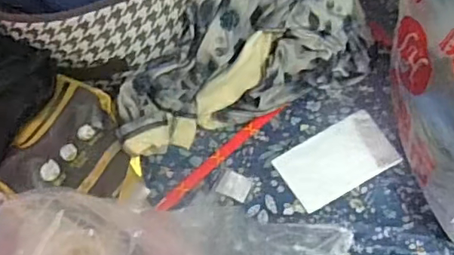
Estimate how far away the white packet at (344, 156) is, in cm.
66.4
